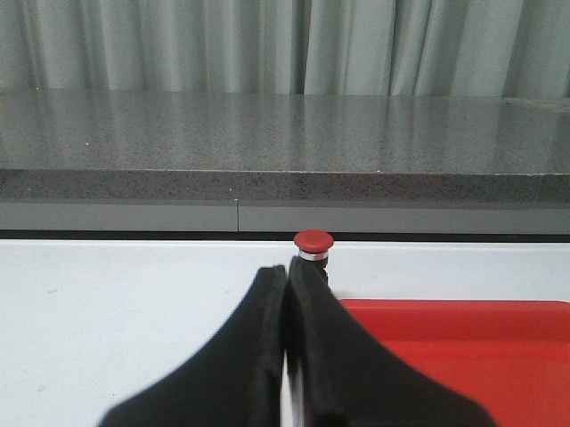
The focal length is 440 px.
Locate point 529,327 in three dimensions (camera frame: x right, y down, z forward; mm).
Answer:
(220, 121, 397)

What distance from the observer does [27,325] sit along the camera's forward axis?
0.413 m

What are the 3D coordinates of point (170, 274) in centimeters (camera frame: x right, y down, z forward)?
(-13.1, 9.2, 49.8)

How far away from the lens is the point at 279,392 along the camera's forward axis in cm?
8.4

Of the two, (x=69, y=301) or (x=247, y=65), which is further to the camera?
(x=247, y=65)

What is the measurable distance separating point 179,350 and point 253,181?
0.227m

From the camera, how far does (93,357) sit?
1.233 ft

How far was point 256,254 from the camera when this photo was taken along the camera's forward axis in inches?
21.37

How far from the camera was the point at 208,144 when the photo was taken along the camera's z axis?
64.9 centimetres

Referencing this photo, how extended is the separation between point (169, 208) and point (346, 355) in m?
0.518

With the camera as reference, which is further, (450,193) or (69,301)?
(450,193)

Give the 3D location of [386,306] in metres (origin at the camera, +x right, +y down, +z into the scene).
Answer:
(0.092, 0.102, 0.397)

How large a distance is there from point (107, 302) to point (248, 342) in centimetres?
41.5

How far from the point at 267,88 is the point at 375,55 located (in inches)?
11.02

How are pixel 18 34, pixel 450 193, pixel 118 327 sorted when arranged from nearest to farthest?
pixel 118 327 < pixel 450 193 < pixel 18 34

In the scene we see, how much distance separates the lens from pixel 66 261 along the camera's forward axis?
518 millimetres

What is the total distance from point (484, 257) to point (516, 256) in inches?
1.53

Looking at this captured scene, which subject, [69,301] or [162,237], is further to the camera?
[162,237]

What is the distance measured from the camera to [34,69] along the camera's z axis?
1.098 metres

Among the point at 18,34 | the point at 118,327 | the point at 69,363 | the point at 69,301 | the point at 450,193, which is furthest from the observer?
the point at 18,34

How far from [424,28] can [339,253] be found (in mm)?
749

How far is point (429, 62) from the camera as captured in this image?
1.084 metres

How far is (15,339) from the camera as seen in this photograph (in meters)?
0.394
